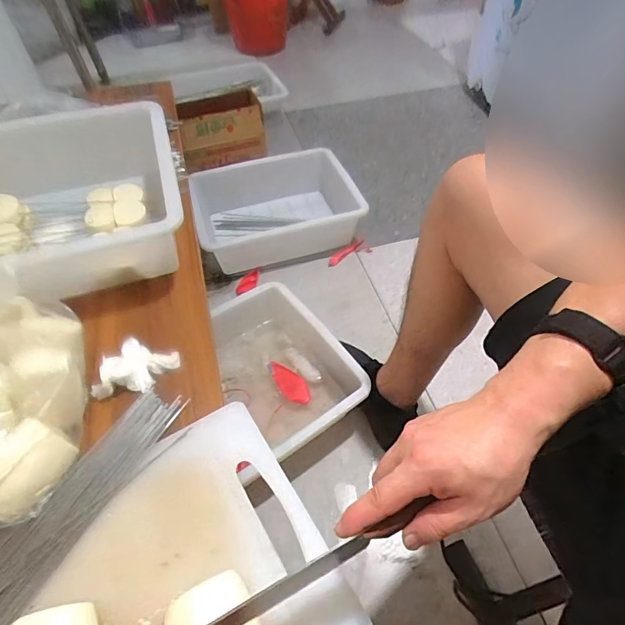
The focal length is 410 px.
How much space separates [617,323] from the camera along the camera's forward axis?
302 millimetres

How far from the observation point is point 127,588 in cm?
38.0

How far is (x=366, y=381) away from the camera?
0.70m

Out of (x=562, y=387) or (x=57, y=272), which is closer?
(x=562, y=387)

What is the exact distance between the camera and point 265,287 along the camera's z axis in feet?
2.72

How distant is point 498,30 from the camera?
1.44 m

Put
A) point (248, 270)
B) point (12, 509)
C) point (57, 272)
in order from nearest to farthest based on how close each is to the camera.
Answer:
point (12, 509)
point (57, 272)
point (248, 270)

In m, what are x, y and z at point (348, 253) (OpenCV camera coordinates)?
(0.094, -0.154, 1.072)

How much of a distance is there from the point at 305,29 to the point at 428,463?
2.23 m

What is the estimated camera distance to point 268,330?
883mm

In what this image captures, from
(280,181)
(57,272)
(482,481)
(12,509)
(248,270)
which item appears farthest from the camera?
(280,181)

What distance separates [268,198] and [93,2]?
1084 millimetres

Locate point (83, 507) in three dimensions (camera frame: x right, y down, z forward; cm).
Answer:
(-23.3, 19.8, 41.9)

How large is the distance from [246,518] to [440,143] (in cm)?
144.4

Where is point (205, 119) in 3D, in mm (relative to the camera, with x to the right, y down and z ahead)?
(-291, -525, 1125)

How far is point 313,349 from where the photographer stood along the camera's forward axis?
2.732 ft

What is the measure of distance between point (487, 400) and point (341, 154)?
1.22 m

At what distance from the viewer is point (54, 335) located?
481 mm

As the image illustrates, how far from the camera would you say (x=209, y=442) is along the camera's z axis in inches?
18.47

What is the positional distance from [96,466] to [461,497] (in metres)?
0.38

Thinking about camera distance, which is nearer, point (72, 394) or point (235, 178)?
point (72, 394)

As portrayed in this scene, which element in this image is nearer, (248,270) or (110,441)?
(110,441)

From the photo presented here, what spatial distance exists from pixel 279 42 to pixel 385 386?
2.11m
